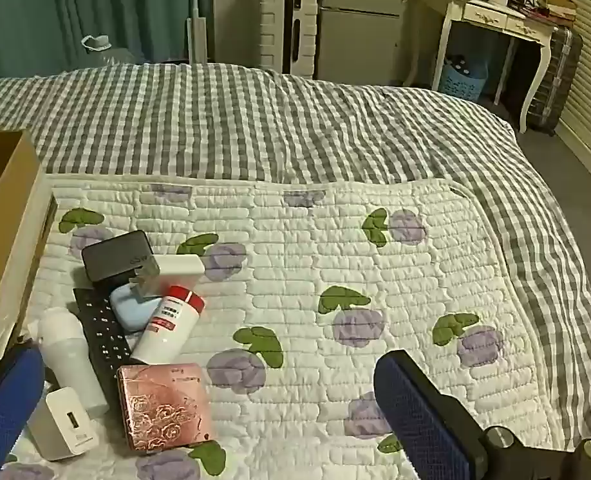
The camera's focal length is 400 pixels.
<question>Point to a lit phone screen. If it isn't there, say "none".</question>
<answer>none</answer>
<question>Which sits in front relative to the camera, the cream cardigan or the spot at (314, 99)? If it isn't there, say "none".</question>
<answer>none</answer>
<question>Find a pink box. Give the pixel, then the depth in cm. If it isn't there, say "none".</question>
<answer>(167, 407), 26.6 centimetres</answer>
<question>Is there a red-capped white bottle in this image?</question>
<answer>yes</answer>
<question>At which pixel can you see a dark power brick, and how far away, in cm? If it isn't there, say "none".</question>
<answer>(118, 256), 34.3 centimetres</answer>
